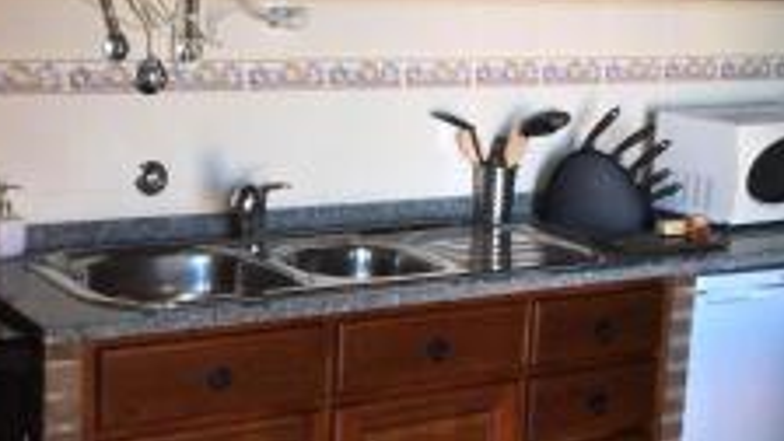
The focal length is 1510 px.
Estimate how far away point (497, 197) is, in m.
3.37
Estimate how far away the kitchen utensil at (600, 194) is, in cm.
336.1
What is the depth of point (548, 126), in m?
3.33
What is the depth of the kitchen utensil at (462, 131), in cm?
332.6
